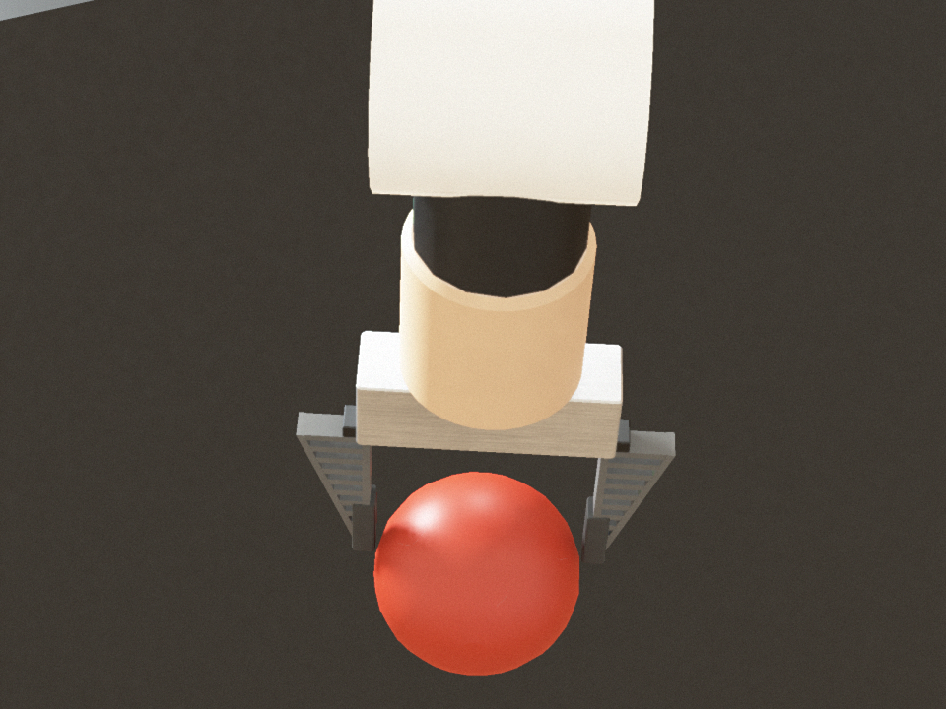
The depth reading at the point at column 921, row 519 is 171.1 cm.
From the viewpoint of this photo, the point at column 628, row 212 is 131.3 cm away.
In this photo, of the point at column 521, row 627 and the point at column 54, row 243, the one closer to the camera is the point at column 521, row 627.
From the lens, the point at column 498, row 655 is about 86.5 cm away.
